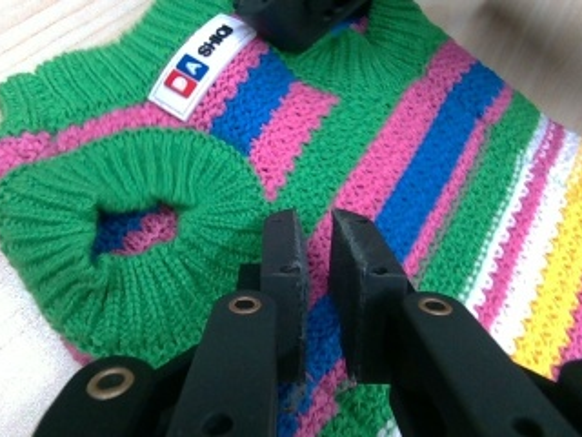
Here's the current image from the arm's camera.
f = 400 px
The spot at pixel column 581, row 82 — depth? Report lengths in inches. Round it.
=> 7 in.
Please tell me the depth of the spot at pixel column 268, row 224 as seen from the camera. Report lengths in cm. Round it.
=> 9 cm.
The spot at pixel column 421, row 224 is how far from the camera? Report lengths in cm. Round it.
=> 12 cm.
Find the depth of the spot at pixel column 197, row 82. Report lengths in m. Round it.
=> 0.12 m.
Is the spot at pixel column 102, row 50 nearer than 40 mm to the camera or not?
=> No.
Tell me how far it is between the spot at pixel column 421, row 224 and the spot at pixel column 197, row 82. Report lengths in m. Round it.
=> 0.08 m.
